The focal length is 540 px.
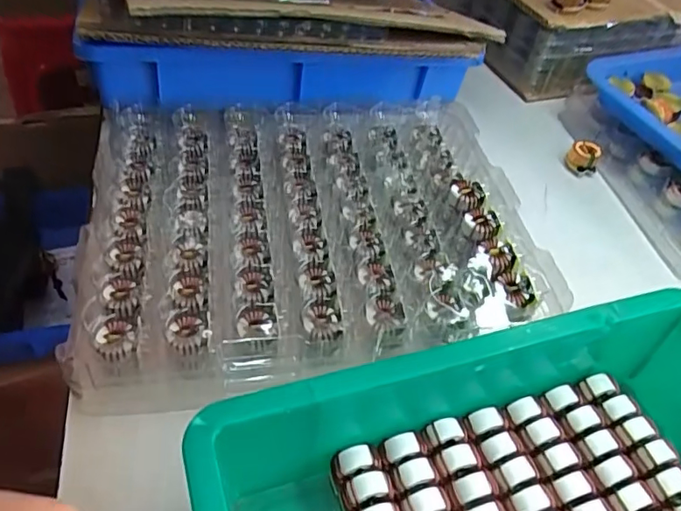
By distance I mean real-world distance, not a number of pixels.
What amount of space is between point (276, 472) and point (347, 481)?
0.132 feet

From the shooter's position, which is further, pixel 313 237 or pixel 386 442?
pixel 313 237

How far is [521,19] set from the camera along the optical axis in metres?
0.65

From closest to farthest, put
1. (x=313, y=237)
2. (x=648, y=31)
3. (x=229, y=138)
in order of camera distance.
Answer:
(x=313, y=237) → (x=229, y=138) → (x=648, y=31)

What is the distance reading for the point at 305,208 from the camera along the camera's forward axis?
404mm

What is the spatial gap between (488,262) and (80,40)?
0.35 metres

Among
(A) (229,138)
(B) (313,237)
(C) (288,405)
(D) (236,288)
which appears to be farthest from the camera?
(A) (229,138)

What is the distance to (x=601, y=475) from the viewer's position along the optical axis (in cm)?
28.6

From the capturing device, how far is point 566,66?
611 millimetres

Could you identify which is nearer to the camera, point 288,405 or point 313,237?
point 288,405

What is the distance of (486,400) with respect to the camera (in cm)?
30.1

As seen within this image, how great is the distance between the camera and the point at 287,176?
0.43m

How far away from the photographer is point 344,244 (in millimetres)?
379

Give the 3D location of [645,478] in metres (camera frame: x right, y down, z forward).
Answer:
(0.162, 0.119, 0.287)

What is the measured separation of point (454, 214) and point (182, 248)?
0.20m

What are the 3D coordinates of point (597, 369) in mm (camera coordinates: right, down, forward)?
(155, 69, 326)

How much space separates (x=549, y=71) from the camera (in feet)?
2.00

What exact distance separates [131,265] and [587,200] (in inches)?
15.63

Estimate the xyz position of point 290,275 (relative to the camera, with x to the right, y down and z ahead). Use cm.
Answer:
(-3.3, 1.3, 35.6)

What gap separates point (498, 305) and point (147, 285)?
0.719 feet

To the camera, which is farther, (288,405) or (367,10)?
(367,10)

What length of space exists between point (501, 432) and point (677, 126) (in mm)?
374

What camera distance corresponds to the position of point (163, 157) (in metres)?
0.42
